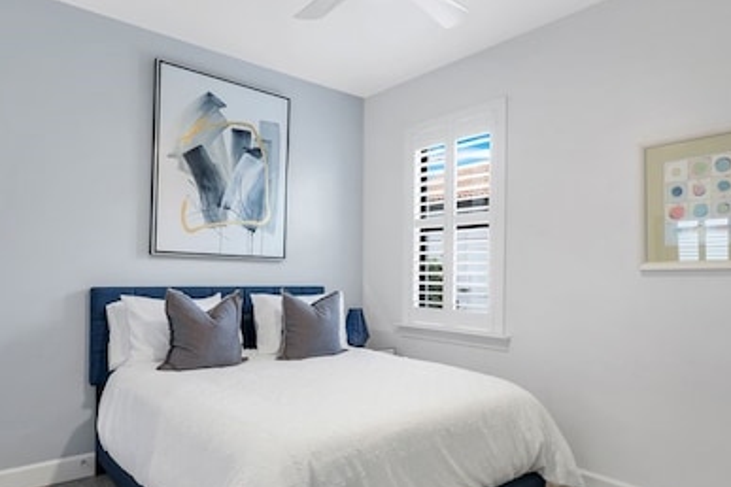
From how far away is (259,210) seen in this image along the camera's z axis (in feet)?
12.7

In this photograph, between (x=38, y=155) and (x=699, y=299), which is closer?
(x=699, y=299)

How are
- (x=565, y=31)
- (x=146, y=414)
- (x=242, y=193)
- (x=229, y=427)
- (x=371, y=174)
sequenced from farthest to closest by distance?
(x=371, y=174), (x=242, y=193), (x=565, y=31), (x=146, y=414), (x=229, y=427)

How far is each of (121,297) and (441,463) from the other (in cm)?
219

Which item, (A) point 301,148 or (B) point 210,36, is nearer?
(B) point 210,36

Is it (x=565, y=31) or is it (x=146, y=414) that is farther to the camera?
(x=565, y=31)

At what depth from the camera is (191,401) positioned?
2.11 metres

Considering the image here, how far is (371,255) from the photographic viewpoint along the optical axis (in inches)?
174

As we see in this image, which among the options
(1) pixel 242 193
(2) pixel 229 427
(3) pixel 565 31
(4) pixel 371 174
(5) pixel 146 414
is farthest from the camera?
(4) pixel 371 174

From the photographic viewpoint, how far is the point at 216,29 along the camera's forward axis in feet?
11.2

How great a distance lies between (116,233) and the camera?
10.8 ft

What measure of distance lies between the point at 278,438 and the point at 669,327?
1.99 metres

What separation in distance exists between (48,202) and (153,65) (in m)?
1.08

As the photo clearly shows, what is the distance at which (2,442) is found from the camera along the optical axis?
2.88 m

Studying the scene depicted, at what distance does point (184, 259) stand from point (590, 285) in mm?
2581

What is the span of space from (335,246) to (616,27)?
8.36ft

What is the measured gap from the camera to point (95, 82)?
129 inches

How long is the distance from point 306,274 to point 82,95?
6.14ft

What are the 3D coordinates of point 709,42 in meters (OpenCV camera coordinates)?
(1.66, -0.96, 2.42)

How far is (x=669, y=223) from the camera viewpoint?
2.48 m

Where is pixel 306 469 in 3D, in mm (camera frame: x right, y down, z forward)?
(-176, 706, 1580)

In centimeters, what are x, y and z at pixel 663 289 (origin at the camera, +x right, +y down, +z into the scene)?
(152, 24, 249)

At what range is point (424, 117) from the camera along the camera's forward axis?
3.98 meters
